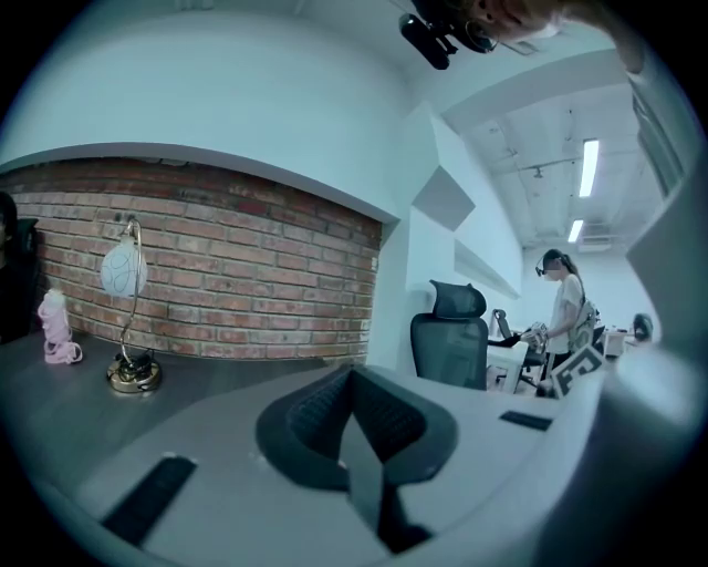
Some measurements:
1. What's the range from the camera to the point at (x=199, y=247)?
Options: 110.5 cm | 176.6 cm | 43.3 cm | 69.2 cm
43.3 cm
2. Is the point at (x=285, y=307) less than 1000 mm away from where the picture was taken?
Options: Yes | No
Yes
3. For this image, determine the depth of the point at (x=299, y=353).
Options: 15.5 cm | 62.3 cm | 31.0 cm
62.3 cm
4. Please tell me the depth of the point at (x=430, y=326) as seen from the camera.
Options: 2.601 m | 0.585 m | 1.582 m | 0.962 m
0.585 m
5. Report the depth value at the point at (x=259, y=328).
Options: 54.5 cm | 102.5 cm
54.5 cm
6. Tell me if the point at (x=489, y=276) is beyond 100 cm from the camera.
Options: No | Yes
Yes
